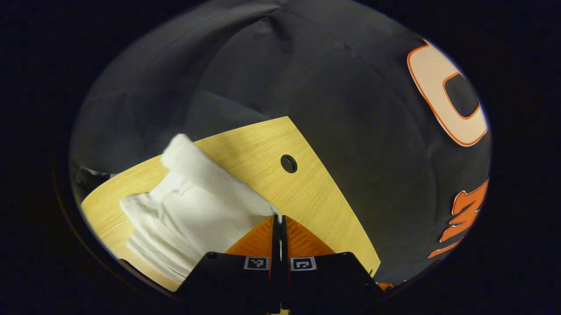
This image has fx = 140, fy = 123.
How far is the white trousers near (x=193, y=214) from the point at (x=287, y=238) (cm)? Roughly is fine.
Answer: 15 centimetres
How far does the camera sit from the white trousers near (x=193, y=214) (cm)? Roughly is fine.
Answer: 16 centimetres
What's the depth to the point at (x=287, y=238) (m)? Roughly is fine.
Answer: 0.09 metres
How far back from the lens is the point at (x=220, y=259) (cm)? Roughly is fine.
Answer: 5 centimetres
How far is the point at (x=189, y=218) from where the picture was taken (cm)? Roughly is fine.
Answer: 16 centimetres
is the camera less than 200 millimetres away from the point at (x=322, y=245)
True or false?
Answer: True
